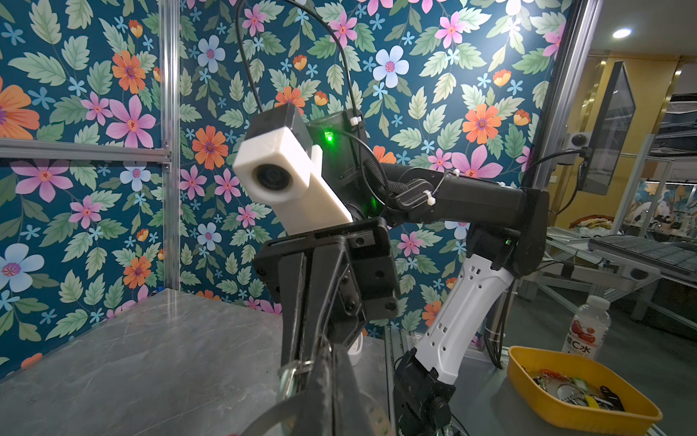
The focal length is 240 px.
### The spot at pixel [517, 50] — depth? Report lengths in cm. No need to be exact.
60 cm.

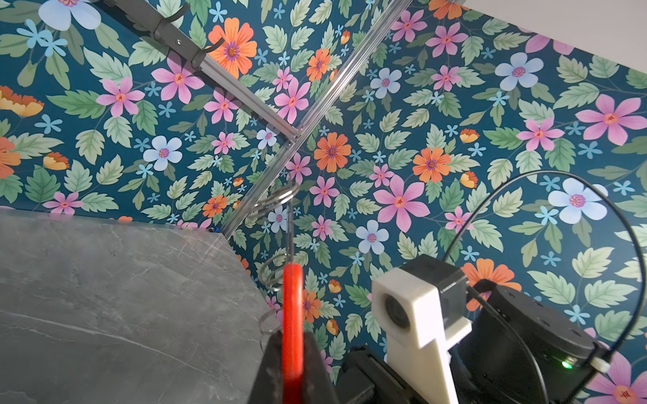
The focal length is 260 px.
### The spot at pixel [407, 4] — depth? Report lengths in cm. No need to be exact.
81 cm.

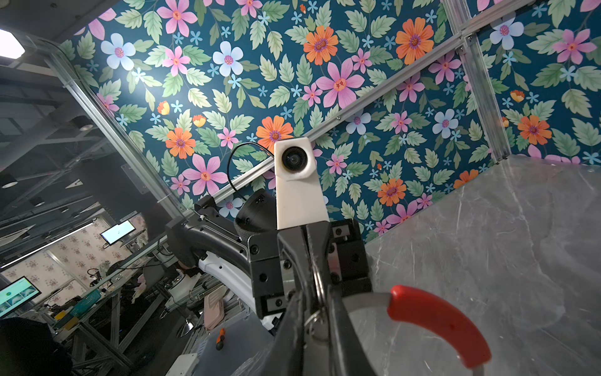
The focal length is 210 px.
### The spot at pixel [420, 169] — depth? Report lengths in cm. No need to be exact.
75 cm.

